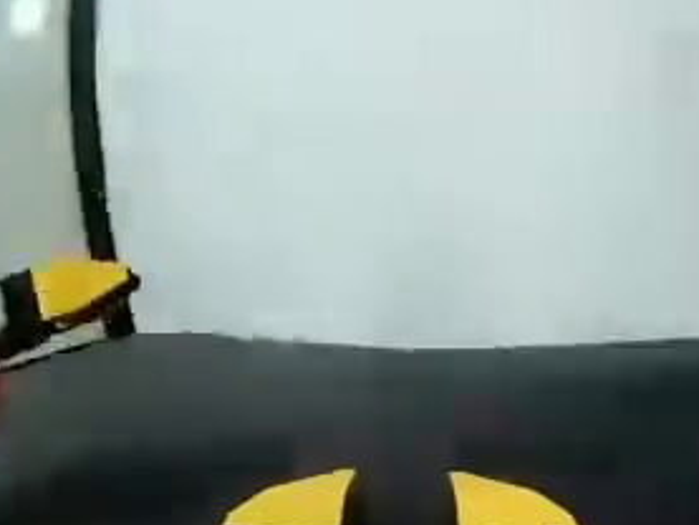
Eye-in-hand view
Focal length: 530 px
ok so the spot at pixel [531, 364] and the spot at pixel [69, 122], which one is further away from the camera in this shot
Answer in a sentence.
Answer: My answer is the spot at pixel [69, 122].
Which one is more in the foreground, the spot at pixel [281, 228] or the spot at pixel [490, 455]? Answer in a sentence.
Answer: The spot at pixel [490, 455] is closer to the camera.
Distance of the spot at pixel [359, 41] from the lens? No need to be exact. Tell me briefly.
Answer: 52 cm.
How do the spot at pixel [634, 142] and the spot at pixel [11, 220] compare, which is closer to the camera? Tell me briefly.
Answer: The spot at pixel [634, 142].
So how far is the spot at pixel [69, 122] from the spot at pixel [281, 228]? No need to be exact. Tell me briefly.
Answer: Close to 59 cm.
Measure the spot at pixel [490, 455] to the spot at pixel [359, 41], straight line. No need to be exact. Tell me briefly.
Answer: 42 cm or so.
